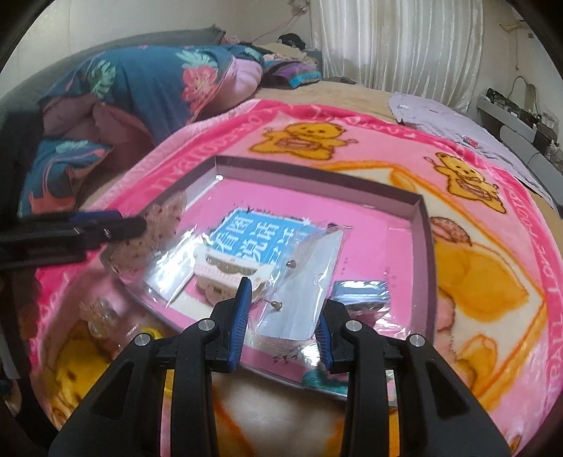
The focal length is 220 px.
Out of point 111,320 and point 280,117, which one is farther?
point 280,117

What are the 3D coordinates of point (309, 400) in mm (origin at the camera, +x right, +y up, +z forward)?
(21, -120, 116)

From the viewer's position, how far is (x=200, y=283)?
0.171 meters

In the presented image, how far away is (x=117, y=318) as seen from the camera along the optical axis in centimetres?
15.6

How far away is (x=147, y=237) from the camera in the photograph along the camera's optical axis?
165 millimetres

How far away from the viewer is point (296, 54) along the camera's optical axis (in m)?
1.631

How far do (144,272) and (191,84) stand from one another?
1.513 feet

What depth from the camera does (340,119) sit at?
1.648 feet

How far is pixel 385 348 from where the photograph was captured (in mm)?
64

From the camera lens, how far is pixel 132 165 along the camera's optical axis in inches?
17.93

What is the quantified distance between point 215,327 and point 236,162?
27.2 centimetres

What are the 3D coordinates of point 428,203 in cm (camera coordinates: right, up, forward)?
(22.2, 4.1, 26.5)

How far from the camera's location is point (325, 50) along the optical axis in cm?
177.8

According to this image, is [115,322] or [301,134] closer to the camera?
[115,322]

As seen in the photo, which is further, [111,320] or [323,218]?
[323,218]

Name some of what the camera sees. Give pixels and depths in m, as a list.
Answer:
- earring packet [302, 281]: 0.107 m

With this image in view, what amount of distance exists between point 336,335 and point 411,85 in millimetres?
2747

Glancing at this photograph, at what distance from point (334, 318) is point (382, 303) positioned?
71 mm
